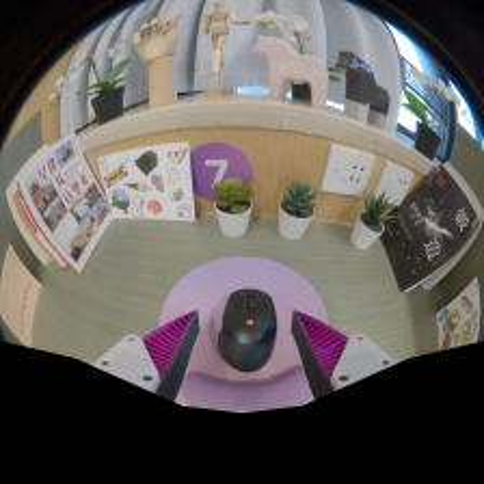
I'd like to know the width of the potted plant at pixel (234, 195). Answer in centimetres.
~5.5 cm.
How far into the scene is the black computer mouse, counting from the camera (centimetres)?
~19.0 cm.
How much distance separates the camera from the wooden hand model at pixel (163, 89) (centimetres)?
~23.0 cm.
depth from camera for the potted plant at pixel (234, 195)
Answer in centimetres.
~28.1 cm.
